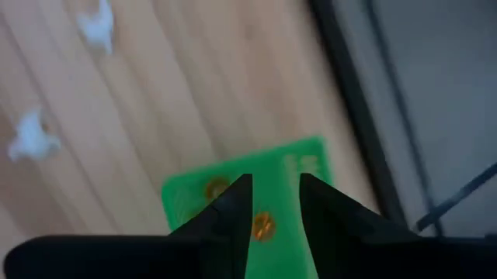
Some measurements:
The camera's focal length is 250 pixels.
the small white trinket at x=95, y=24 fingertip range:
172 mm.
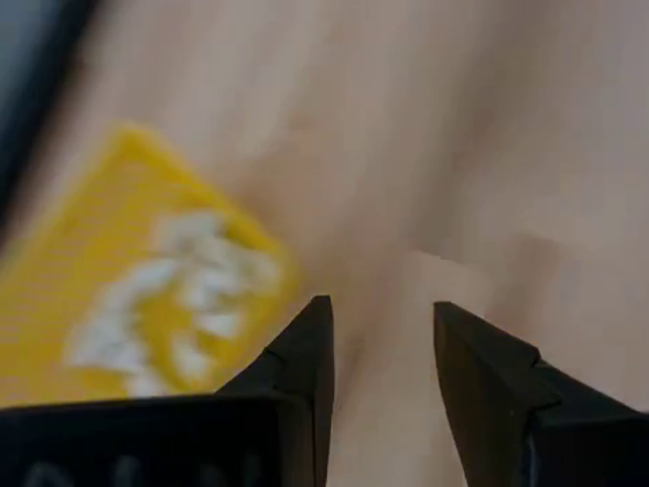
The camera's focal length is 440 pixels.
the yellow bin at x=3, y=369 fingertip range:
221 mm.
